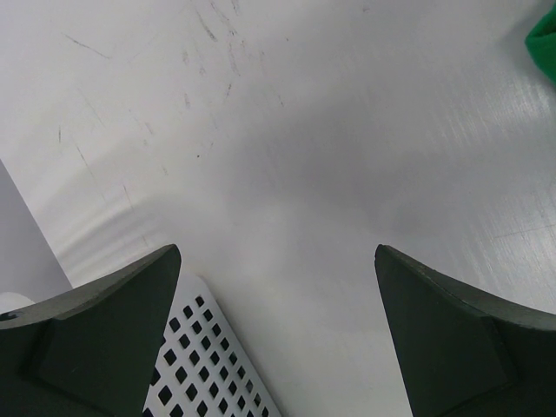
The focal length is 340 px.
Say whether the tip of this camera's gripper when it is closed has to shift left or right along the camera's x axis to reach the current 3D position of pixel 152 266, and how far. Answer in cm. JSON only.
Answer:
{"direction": "left", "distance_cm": 4.3}

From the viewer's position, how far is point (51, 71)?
237 millimetres

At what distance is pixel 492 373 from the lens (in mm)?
68

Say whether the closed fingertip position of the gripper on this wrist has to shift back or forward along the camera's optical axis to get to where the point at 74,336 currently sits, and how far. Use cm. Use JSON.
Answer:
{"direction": "back", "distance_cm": 7.5}

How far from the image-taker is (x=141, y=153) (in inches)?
8.68

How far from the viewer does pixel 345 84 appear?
145 millimetres

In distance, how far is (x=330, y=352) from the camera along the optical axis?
19.9cm

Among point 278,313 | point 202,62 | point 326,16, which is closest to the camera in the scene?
point 326,16

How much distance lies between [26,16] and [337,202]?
24.7 cm

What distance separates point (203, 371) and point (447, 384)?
0.14m

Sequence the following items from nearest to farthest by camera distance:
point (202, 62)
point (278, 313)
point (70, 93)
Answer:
point (202, 62)
point (278, 313)
point (70, 93)

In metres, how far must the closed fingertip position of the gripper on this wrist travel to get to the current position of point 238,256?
0.07

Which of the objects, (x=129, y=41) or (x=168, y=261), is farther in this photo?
(x=129, y=41)

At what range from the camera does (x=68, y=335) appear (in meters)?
0.07

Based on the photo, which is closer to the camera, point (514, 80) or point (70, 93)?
point (514, 80)

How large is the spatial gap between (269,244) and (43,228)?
0.24 m

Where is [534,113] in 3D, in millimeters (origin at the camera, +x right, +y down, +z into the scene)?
(89, -35, 118)

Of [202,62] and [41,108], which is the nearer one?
[202,62]

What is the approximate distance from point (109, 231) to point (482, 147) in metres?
0.26

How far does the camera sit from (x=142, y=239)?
249 mm

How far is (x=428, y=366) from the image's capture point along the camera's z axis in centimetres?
9.8

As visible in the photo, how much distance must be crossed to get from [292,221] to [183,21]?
11.8 cm

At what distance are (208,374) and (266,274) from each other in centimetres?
6.4

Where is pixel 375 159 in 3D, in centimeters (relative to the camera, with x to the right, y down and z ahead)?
(4.2, -2.4, 15.0)

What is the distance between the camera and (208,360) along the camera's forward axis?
0.19 metres

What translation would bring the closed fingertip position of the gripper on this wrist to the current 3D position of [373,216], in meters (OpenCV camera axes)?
(0.045, -0.016, 0.010)

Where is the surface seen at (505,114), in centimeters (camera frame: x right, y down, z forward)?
(8.2, -3.6, 12.2)
